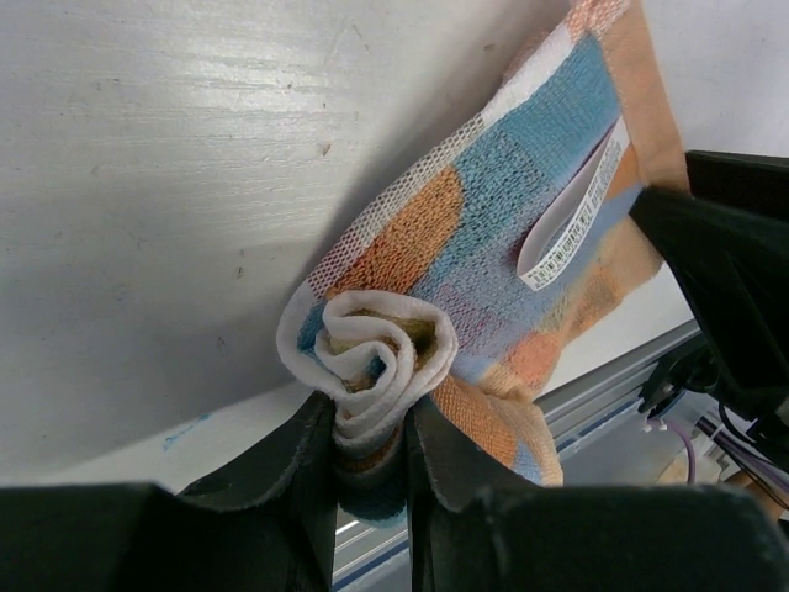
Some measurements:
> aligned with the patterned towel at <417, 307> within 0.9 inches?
No.
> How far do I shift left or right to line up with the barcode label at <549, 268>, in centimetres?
Right 5.2 centimetres.
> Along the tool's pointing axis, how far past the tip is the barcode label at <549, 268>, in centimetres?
2.2 centimetres.
